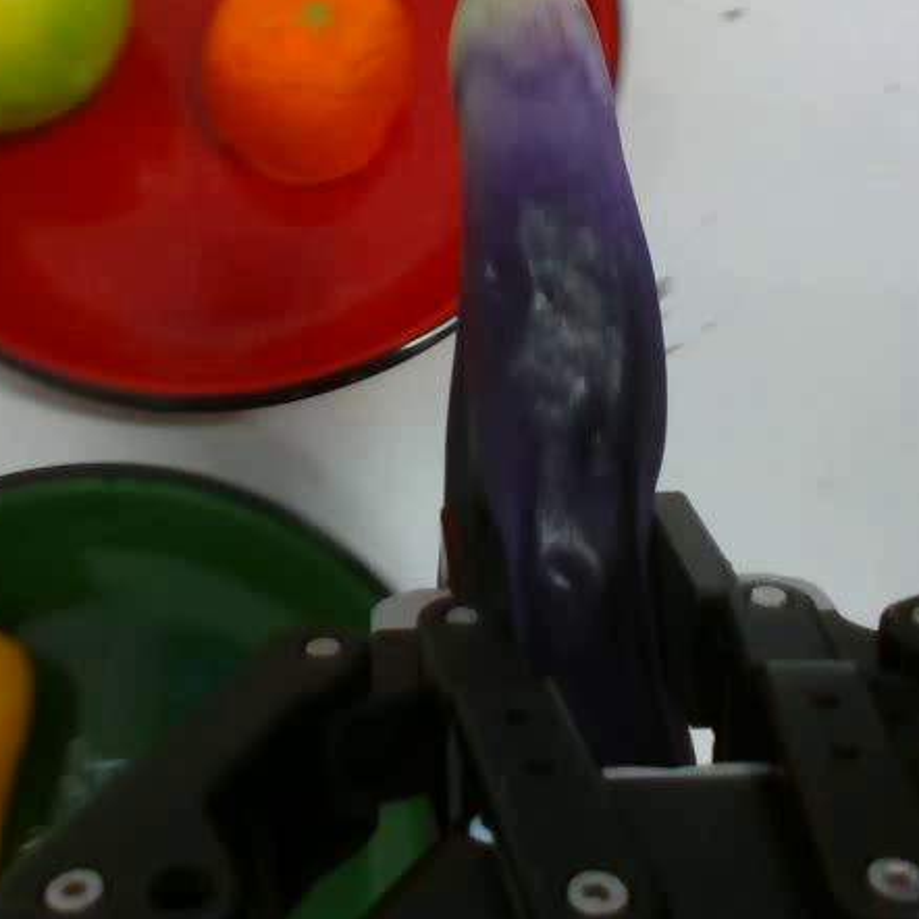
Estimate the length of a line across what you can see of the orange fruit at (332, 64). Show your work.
True span ≈ 5.9 cm
Opposite edges: (206, 64), (410, 64)
Span in pixels = 410 - 206 = 204 px
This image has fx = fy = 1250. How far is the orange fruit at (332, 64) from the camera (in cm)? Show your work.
Distance from the camera = focal length · true span / span in pixels = 1250 · 5.9 / 204 = 36.2 cm
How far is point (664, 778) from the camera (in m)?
0.117
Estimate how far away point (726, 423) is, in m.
0.377
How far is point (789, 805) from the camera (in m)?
0.109
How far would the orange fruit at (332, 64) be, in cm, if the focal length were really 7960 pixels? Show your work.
Distance from the camera = focal length · true span / span in pixels = 7960 · 5.9 / 204 = 230.2 cm
